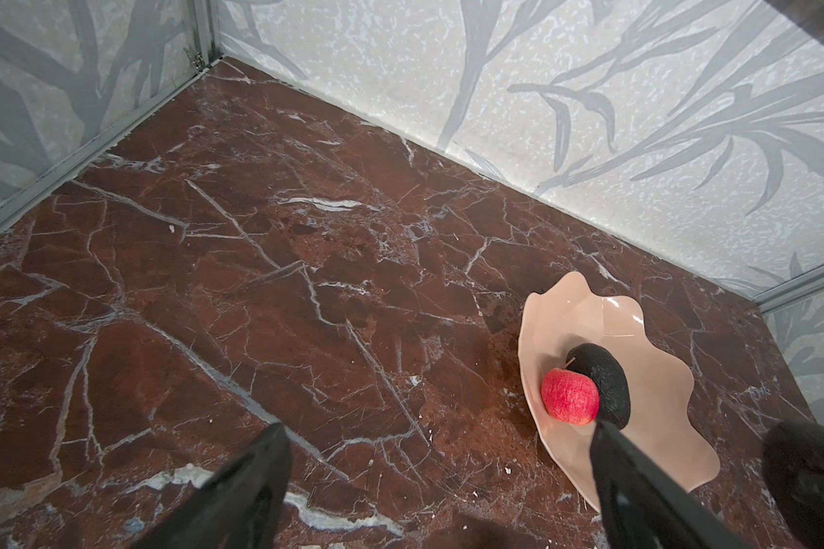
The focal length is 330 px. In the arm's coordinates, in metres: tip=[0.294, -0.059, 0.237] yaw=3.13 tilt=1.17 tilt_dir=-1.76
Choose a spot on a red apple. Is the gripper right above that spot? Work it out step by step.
Red apple: at (569, 391)
Where the gripper would land: (321, 501)
Offset right in the picture ≈ 0.217 m
Offset up in the picture ≈ 0.086 m
Picture right, in the arm's axes = (cos(yaw), sin(yaw)) = (cos(3.13), sin(3.13)) = (-1.000, 0.012)
Picture up, in the arm's axes = (-sin(yaw), cos(yaw)) = (-0.012, -1.000)
Move = offset right × picture right + offset up × picture up = 0.217 × (-1.000, 0.012) + 0.086 × (-0.012, -1.000) = (-0.218, -0.083) m
New position = tip + move = (0.294, -0.059) + (-0.218, -0.083) = (0.076, -0.142) m
Length of the move = √((-0.218)² + (-0.083)²) = 0.233 m
Lined up (within 0.02 m)? 0.233 ≥ 0.02, so no
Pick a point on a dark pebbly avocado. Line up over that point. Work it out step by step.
Dark pebbly avocado: at (595, 362)
Where the gripper would land: (321, 501)
Offset right in the picture ≈ 0.267 m
Offset up in the picture ≈ 0.121 m
Picture right, in the arm's axes = (cos(yaw), sin(yaw)) = (cos(3.13), sin(3.13)) = (-1.000, 0.012)
Picture up, in the arm's axes = (-sin(yaw), cos(yaw)) = (-0.012, -1.000)
Move = offset right × picture right + offset up × picture up = 0.267 × (-1.000, 0.012) + 0.121 × (-0.012, -1.000) = (-0.268, -0.118) m
New position = tip + move = (0.294, -0.059) + (-0.268, -0.118) = (0.026, -0.177) m
Length of the move = √((-0.268)² + (-0.118)²) = 0.293 m
Lined up before moving (within 0.02 m)? 0.293 ≥ 0.02, so no
